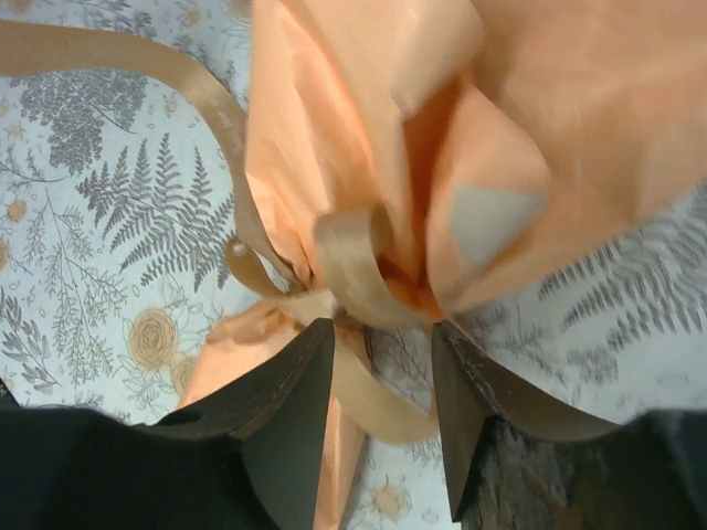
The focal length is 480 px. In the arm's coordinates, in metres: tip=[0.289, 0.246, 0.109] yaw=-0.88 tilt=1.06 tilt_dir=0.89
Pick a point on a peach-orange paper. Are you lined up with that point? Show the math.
Peach-orange paper: at (508, 120)
Going straight down, the gripper lands at: (453, 334)
Offset right in the picture ≈ 0.041 m
Offset up in the picture ≈ 0.066 m
Picture right, in the arm's axes = (cos(yaw), sin(yaw)) = (cos(-0.88), sin(-0.88)) = (0.637, -0.771)
Picture up, in the arm's axes = (-sin(yaw), cos(yaw)) = (0.771, 0.637)
Move = offset right × picture right + offset up × picture up = 0.041 × (0.637, -0.771) + 0.066 × (0.771, 0.637) = (0.077, 0.010) m
Goal = tip + move = (0.289, 0.246) + (0.077, 0.010) = (0.366, 0.256) m
Distance to move = √(0.077² + 0.010²) = 0.078 m
Lined up (within 0.02 m)? 0.078 ≥ 0.02, so no
